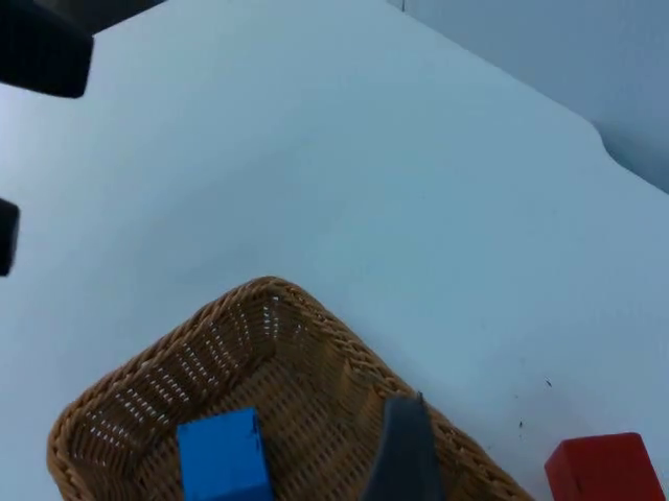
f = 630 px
**Question:** What is the distance between the camera and the point at (537, 161), in centimeters? A rough figure will do. Answer in a sentence.
**Answer:** The range from the camera to the point at (537, 161) is 61 cm.

**Question:** Identify whichever of the point at (369, 307) and the point at (52, 42) lies farther from the camera. Answer in a sentence.
**Answer:** In this photo, of the point at (369, 307) and the point at (52, 42), the more distant one is the point at (369, 307).

**Question:** I'd like to know the distance between the point at (553, 446) and the point at (369, 307). In centimeters, please. A rough figure will do. Answer in a sentence.
**Answer:** The 3D distance between the point at (553, 446) and the point at (369, 307) comes to 17 cm.

**Question:** What is the depth value of the point at (642, 297), in centimeters? A rough figure will do. Answer in a sentence.
**Answer:** From the lens, the point at (642, 297) is about 51 cm away.

**Question:** Let me know the depth of the point at (498, 370). In centimeters, please. A rough figure will do. Answer in a sentence.
**Answer:** From the lens, the point at (498, 370) is about 48 cm away.

**Question:** Hey, which is nearer the camera, the point at (128, 93) or the point at (553, 446)? Answer in a sentence.
**Answer:** When the point at (128, 93) and the point at (553, 446) are compared by distance to the camera, the closer is the point at (553, 446).

**Question:** Could you tell me how far apart the point at (642, 297) and the point at (498, 370) really are, in centimeters? A rough figure will do. Answer in a sentence.
**Answer:** The distance from the point at (642, 297) to the point at (498, 370) is 14 cm.

